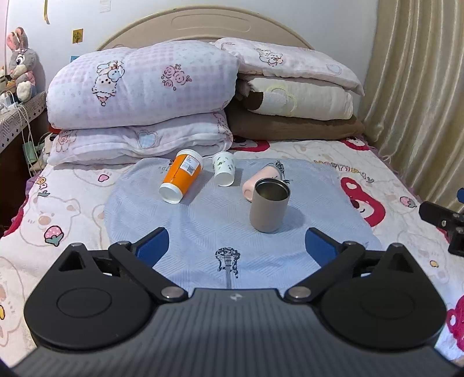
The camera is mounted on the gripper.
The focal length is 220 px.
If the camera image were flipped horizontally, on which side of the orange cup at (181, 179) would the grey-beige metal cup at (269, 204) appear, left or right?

Left

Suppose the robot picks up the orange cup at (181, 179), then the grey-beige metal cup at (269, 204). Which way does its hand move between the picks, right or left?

Right

